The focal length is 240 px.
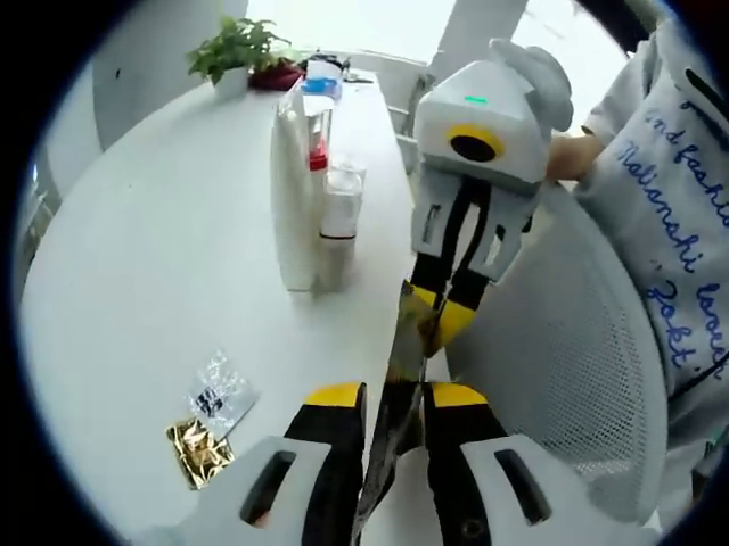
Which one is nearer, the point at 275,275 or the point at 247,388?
the point at 247,388

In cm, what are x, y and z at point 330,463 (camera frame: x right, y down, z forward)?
(-1.5, 5.0, 5.1)

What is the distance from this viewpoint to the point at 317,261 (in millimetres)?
182

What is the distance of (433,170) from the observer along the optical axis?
0.146m

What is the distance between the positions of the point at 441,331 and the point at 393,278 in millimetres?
123

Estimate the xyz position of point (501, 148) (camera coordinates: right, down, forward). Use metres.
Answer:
(0.051, -0.058, 0.086)

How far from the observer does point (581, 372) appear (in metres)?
0.152

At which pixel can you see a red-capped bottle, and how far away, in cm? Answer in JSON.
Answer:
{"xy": [317, 154], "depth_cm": 14.9}

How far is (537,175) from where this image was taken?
0.312 feet

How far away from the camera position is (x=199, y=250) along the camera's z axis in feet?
0.729

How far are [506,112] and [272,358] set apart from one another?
0.230 m

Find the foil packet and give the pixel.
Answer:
(393, 415)

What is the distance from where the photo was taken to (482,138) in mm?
85

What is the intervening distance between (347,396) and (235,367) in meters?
0.144

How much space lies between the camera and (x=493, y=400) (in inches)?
8.71

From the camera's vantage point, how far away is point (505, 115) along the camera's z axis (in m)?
0.071

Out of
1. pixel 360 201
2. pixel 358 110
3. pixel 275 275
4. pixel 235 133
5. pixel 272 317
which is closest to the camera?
pixel 360 201

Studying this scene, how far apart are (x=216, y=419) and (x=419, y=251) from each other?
0.214 meters

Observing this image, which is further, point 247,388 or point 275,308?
point 275,308
